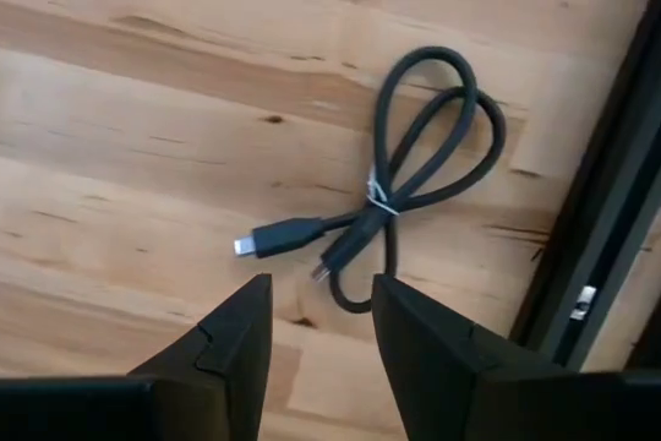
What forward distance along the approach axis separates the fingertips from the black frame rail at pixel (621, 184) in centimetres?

4.6 cm

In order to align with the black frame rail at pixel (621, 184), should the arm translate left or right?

Right

